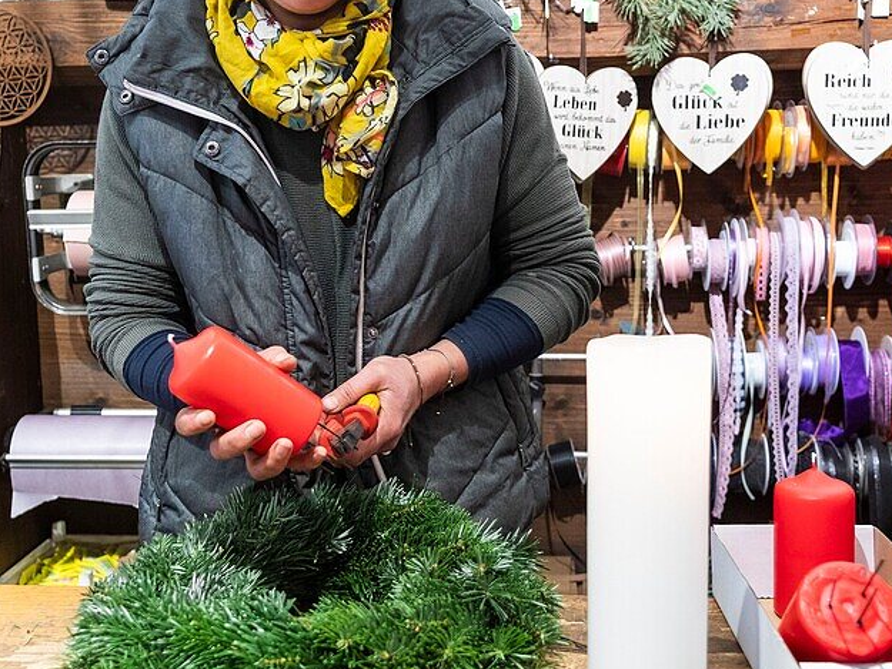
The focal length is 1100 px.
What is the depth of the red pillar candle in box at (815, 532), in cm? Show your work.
Edge pixels: (781, 480), (781, 616)
Actual span ≈ 10.4 cm
Span in pixels = 616 − 480 = 136 px
Distance from the camera = focal length × actual span ÷ span in pixels = 1100 × 10.4 ÷ 136 = 84.1 cm
